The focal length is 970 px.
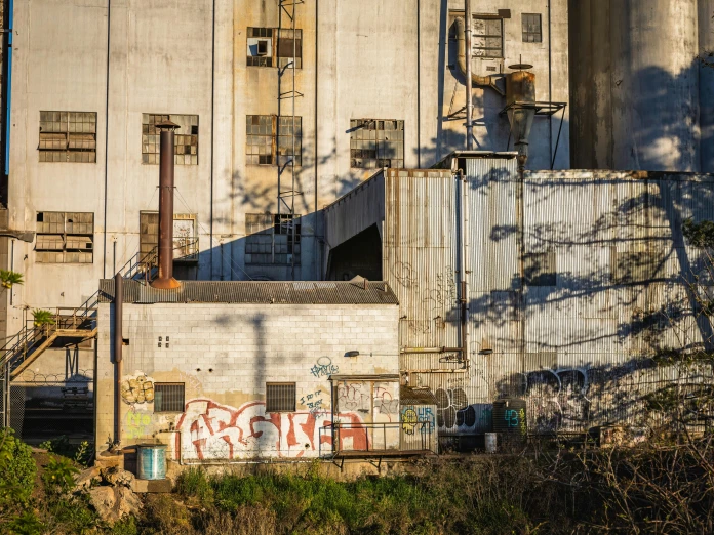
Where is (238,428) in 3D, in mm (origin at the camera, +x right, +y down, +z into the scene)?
(-3240, 4418, 26550)

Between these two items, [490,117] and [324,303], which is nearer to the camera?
[324,303]

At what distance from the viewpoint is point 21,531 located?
42.7 feet

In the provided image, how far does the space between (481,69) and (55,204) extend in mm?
17715

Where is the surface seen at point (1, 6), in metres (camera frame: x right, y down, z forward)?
(-13.95, -10.25, 37.99)

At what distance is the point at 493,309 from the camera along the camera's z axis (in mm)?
29500

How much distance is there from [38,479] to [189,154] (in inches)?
663

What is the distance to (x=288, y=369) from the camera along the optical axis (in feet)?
88.1

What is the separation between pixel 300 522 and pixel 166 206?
1137cm

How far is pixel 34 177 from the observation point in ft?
122

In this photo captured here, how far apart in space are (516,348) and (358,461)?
20.7 ft

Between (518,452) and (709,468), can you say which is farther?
(518,452)

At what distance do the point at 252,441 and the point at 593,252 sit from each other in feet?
38.7

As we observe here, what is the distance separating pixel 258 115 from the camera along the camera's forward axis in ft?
126

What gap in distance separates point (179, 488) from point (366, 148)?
58.5ft

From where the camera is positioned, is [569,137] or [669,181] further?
[569,137]

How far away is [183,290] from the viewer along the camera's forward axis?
90.5ft

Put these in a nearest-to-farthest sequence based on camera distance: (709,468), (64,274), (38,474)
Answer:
(709,468)
(38,474)
(64,274)

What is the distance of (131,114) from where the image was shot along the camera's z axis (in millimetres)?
37442

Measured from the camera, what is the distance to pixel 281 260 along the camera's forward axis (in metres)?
38.1

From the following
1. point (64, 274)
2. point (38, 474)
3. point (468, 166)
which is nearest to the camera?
point (38, 474)

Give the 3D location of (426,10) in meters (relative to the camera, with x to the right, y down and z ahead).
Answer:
(2.78, -10.34, 39.17)

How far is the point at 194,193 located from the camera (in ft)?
124
